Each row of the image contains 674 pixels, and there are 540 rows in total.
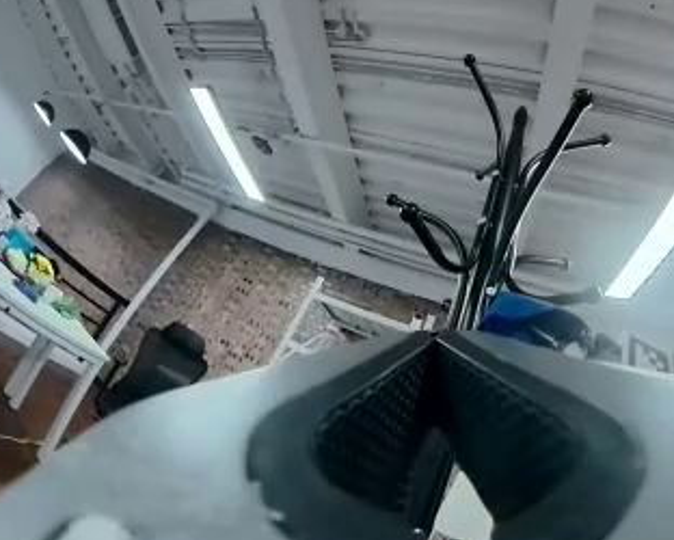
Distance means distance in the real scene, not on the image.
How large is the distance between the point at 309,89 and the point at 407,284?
2.10m

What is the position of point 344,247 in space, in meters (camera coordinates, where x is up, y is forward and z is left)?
(0.247, 3.716, -0.081)

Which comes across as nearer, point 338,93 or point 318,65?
point 318,65

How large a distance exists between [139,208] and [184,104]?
2.13 meters

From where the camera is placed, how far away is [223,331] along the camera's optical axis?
356.7 centimetres

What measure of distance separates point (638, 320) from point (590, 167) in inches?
66.43

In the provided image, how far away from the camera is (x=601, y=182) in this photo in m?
1.71

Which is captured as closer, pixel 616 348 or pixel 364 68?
pixel 616 348

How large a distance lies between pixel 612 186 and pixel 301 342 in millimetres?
2943

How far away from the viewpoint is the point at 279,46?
1.75 metres

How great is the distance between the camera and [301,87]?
77.11 inches

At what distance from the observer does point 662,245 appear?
1.21 meters

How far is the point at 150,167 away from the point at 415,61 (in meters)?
4.61

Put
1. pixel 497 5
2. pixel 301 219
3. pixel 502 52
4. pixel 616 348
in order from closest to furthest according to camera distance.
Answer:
1. pixel 616 348
2. pixel 497 5
3. pixel 502 52
4. pixel 301 219

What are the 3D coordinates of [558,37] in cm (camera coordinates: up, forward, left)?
(101.0, 96.5, -96.1)

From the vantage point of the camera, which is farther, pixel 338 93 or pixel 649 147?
pixel 338 93

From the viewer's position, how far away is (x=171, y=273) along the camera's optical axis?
408.0cm

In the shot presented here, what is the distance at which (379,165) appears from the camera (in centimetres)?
279.4

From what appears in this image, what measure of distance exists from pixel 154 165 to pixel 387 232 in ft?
12.22

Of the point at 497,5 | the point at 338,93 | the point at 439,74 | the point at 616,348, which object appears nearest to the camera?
the point at 616,348

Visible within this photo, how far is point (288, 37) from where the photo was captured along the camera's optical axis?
166.2cm

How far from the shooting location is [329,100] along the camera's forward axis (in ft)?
7.27

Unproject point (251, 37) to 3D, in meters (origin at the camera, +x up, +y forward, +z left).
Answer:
(1.754, 2.195, 0.787)
